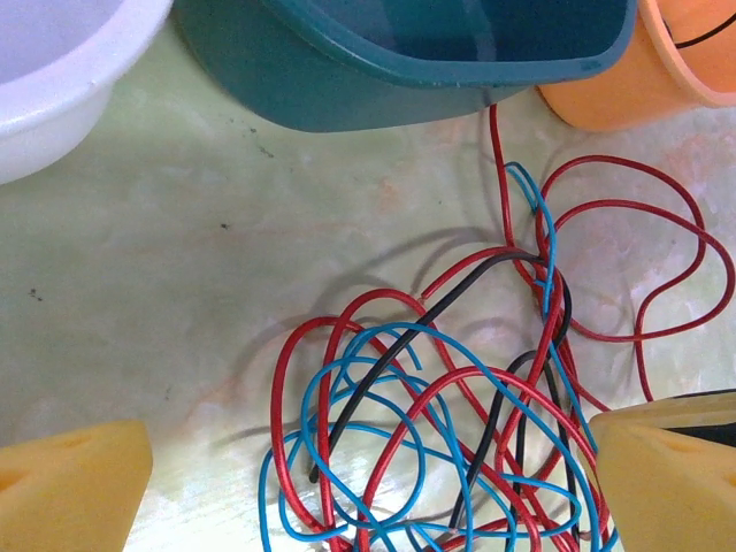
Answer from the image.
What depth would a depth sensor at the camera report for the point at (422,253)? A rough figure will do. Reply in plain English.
Maybe 18 cm.
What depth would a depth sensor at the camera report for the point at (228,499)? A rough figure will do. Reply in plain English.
Maybe 13 cm.
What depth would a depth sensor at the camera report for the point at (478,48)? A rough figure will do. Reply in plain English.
Maybe 21 cm.
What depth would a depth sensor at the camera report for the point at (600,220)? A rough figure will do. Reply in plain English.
Maybe 25 cm.
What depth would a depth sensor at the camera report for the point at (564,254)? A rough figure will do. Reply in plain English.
Maybe 23 cm.
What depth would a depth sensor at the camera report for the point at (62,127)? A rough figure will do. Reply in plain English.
Maybe 10 cm.
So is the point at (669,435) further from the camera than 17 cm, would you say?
no
